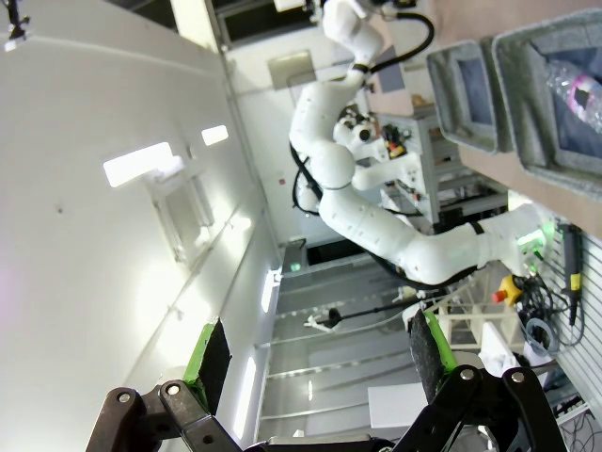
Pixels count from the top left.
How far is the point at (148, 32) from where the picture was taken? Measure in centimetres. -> around 295.2 centimetres
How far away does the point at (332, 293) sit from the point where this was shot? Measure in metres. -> around 5.069 metres
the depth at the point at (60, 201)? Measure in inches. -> around 61.5 inches
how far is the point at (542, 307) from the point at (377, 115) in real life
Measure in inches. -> around 79.5 inches
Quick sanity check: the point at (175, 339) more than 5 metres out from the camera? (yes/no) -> no
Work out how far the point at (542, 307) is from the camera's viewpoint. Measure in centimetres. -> around 79.0 centimetres
